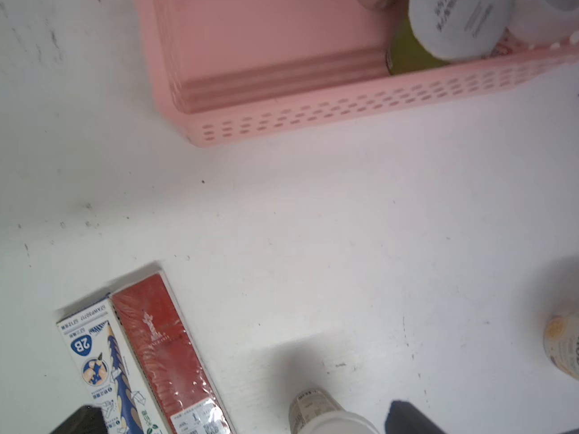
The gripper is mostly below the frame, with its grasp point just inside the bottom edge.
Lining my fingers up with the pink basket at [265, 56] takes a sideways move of 1.7 centimetres right.
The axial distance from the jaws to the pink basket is 25.4 centimetres.
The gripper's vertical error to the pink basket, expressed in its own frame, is 10.9 centimetres up.
